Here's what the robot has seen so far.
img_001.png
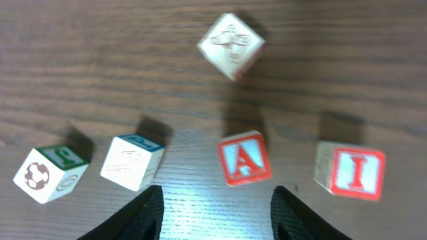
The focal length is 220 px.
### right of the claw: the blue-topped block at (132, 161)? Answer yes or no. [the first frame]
No

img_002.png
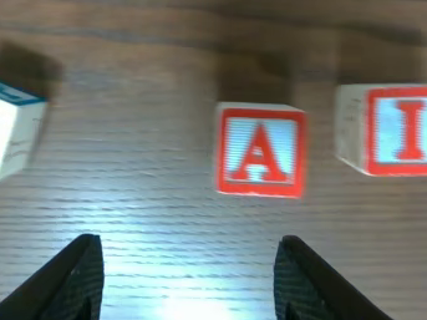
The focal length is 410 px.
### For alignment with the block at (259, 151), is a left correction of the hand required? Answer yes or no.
No

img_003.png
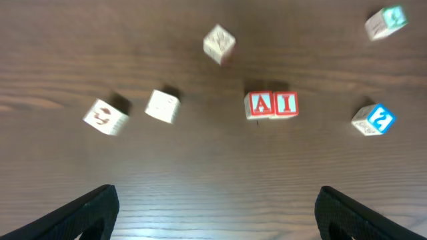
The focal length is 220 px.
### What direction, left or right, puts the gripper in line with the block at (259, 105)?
Right

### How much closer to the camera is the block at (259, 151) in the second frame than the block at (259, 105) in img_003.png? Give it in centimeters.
13.0 centimeters

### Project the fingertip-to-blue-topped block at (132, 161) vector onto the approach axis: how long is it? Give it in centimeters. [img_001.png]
About 5.0 centimeters

